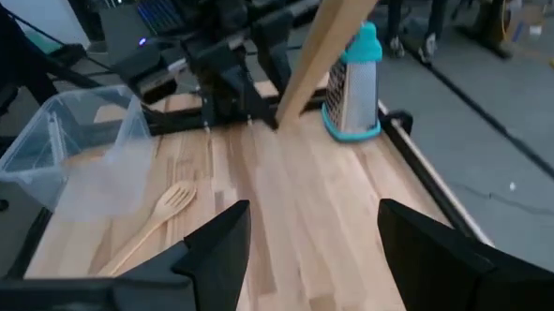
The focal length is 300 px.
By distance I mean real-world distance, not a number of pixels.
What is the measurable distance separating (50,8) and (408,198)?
391.5cm

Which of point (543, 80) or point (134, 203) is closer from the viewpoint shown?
point (134, 203)

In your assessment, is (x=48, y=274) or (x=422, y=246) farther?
(x=48, y=274)

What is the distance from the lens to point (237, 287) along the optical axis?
0.087 metres

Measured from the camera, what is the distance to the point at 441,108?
231.6 cm

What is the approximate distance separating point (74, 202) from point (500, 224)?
71.09 inches

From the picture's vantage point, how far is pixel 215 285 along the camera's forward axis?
0.069m

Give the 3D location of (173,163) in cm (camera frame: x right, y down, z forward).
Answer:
(-23.3, 1.8, 69.8)

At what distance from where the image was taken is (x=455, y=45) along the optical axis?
3.124m

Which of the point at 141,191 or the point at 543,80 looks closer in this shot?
the point at 141,191

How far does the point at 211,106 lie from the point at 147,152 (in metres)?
0.205

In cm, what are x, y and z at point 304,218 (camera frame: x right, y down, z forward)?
(5.1, 11.7, 55.7)

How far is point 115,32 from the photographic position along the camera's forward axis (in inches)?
45.38

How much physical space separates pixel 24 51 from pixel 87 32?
3477 mm

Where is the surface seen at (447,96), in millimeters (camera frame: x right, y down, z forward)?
(1409, -491, 2434)

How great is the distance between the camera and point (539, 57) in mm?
2795

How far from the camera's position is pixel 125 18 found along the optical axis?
1258mm

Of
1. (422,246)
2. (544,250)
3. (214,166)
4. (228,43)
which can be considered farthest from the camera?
(544,250)

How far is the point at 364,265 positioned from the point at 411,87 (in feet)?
8.052

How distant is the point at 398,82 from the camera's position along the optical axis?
264.3 centimetres

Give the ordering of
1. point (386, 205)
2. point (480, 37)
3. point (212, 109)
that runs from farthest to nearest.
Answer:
point (480, 37) > point (212, 109) > point (386, 205)

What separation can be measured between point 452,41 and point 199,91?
3306 mm

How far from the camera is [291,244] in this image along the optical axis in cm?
52.0
